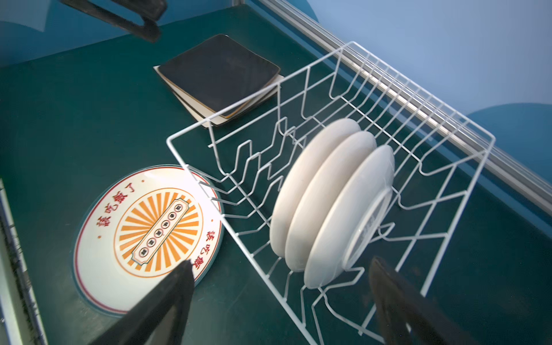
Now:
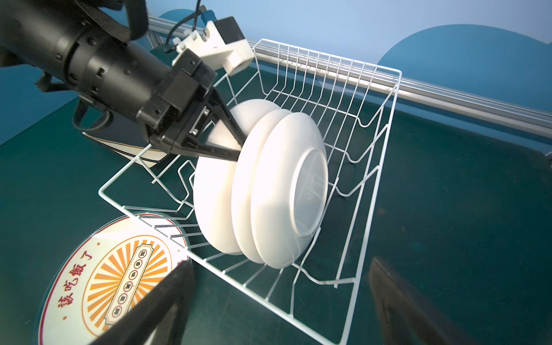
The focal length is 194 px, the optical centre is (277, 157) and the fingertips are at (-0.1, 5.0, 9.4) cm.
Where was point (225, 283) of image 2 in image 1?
[248, 265]
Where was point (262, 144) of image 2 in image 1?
[347, 169]
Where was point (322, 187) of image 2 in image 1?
[372, 225]
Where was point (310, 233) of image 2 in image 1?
[351, 269]
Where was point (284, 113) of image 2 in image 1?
[371, 142]
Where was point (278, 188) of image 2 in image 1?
[350, 220]
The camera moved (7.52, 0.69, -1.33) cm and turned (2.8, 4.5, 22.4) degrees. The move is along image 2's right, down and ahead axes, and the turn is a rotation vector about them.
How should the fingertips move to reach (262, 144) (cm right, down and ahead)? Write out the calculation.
Same point in image 1: (347, 169)
Lens distortion: small
Without the rotation = (347, 169) rotated by (-2.8, -4.5, -22.4) degrees = (332, 154)
Parallax in x = 332 - 262 = 70 px
Pixels from centre = 332 - 277 = 55 px
Depth = (focal length × move right - pixels from centre × move ahead) / parallax = (194 × 7.52 - 55 × (-1.33)) / 70 = (1458.88 - (-73.15)) / 70 = 1532.03 / 70 = 21.9 cm
Right of the camera = (x - centre x) × depth / focal length = (262 - 277) × 21.9 / 194 = -1.7 cm
Down from the camera = (y - centre y) × depth / focal length = (144 - 157) × 21.9 / 194 = -1.5 cm
From the fingertips = (right, down, depth) - fingertips = (-1.7, -1.5, 21.9) - (-0.1, 5.0, 9.4) = (-1.6, -6.5, 12.5) cm
Between the fingers? no
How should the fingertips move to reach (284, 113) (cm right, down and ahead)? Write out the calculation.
Same point in image 1: (371, 142)
Lens distortion: small
Without the rotation = (371, 142) rotated by (-2.8, -4.5, -22.4) degrees = (342, 121)
Parallax in x = 342 - 284 = 58 px
Pixels from centre = 342 - 277 = 65 px
Depth = (focal length × move right - pixels from centre × move ahead) / parallax = (194 × 7.52 - 65 × (-1.33)) / 58 = (1458.88 - (-86.45)) / 58 = 1545.33 / 58 = 26.6 cm
Right of the camera ≈ 0.9 cm
Down from the camera ≈ -5.7 cm
From the fingertips = (right, down, depth) - fingertips = (0.9, -5.7, 26.6) - (-0.1, 5.0, 9.4) = (1.0, -10.7, 17.2) cm
Between the fingers? no
